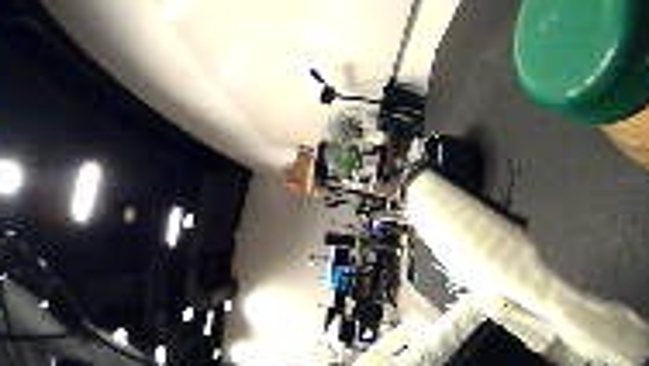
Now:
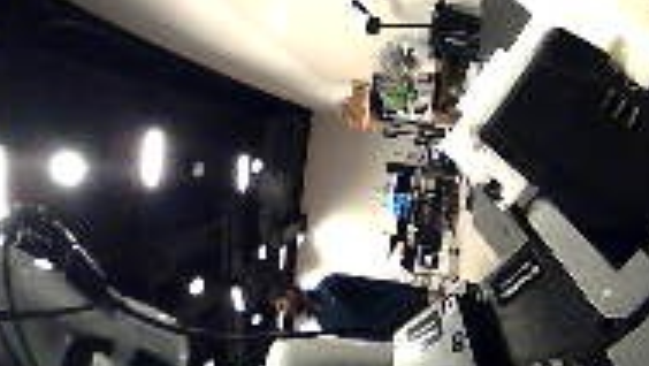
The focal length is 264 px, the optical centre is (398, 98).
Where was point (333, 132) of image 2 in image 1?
[271, 197]
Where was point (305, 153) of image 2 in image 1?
[240, 215]
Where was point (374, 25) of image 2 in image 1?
[329, 96]
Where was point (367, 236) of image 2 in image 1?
[302, 308]
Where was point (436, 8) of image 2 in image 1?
[387, 88]
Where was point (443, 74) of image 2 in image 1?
[388, 146]
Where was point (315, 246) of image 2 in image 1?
[244, 316]
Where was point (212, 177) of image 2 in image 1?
[143, 225]
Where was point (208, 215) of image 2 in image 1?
[135, 266]
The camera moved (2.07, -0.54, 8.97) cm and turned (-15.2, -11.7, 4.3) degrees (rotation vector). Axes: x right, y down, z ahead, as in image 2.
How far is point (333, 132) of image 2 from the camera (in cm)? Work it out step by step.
Same point in image 1: (271, 197)
Lens distortion: too large to triangulate
Depth by eye ≈ 684.6 cm
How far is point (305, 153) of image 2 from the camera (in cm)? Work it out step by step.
Same point in image 1: (240, 215)
Lens distortion: too large to triangulate
Depth by eye ≈ 677.4 cm
